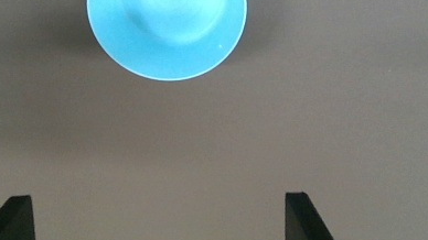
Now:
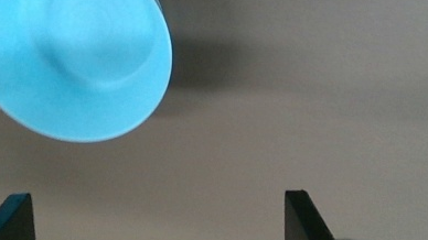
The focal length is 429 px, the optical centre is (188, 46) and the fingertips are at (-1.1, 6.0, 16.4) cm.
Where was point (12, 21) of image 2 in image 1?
out of view
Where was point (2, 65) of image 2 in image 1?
[107, 24]
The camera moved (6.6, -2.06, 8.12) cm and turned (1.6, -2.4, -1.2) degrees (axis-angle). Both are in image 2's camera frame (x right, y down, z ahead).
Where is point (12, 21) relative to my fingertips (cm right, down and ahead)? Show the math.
In image 1: out of view, so can't triangulate
Estimated depth ~ 27.2 cm
Right of the camera = (x - centre x) * depth / focal length = (12 - 188) * 27.2 / 429 = -11.2 cm
Down from the camera = (y - centre y) * depth / focal length = (21 - 46) * 27.2 / 429 = -1.6 cm
From the fingertips = (right, down, depth) - fingertips = (-11.2, -1.6, 27.2) - (-1.1, 6.0, 16.4) = (-10.1, -7.6, 10.8) cm
Would the fingertips close on that exact spot? no
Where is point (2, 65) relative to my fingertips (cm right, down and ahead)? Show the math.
In image 1: (107, 24)
Lens distortion: small
Without the rotation = (107, 24) rotated by (-1.6, 2.4, 1.2) degrees = (126, 35)
Parallax in x = 126 - 2 = 124 px
Pixels from centre = 126 - 188 = -62 px
Depth = (focal length * move right - pixels from centre * move ahead) / parallax = (429 * 6.6 - (-62) * 8.12) / 124 = (2831.4 - (-503.44)) / 124 = 3334.84 / 124 = 26.9 cm
Right of the camera = (x - centre x) * depth / focal length = (2 - 188) * 26.9 / 429 = -11.7 cm
Down from the camera = (y - centre y) * depth / focal length = (65 - 46) * 26.9 / 429 = 1.2 cm
From the fingertips = (right, down, depth) - fingertips = (-11.7, 1.2, 26.9) - (-1.1, 6.0, 16.4) = (-10.6, -4.8, 10.5) cm
Would the fingertips close on that exact spot? no
